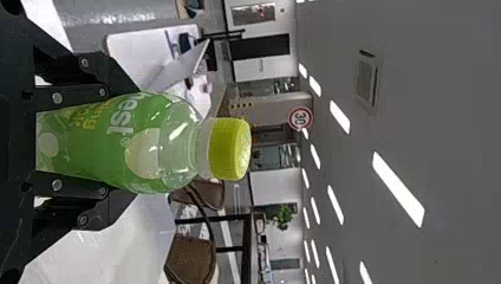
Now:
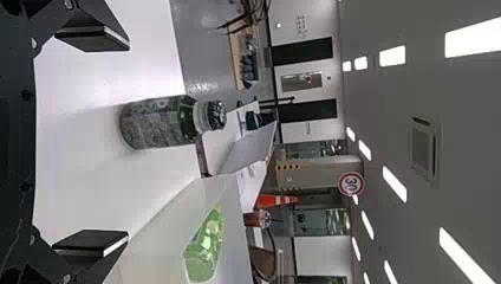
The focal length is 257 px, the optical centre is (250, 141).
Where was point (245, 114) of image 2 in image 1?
[177, 36]
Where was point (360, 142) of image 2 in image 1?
[311, 78]
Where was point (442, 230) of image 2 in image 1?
[375, 153]
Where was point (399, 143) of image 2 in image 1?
[346, 77]
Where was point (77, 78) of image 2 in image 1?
out of view
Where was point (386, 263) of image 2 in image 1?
[329, 187]
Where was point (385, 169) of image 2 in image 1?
[332, 103]
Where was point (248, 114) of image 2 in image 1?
[182, 36]
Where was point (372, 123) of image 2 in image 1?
[323, 58]
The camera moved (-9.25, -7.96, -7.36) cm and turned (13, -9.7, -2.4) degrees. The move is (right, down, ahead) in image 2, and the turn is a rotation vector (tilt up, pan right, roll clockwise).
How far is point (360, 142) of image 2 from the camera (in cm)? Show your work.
In image 1: (311, 78)
Lens distortion: small
With the camera's turn undone = (311, 78) rotated by (-13, 9.7, 2.4) degrees = (358, 139)
Disparity in y = 139 − 142 = -3 px, too small to triangulate
Estimated depth ≈ 727.8 cm
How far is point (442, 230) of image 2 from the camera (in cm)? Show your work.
In image 1: (375, 153)
Lens distortion: small
With the camera's turn undone = (375, 153) rotated by (-13, 9.7, 2.4) degrees = (439, 225)
Disparity in y = 225 − 230 = -5 px, too small to triangulate
Estimated depth ≈ 330.3 cm
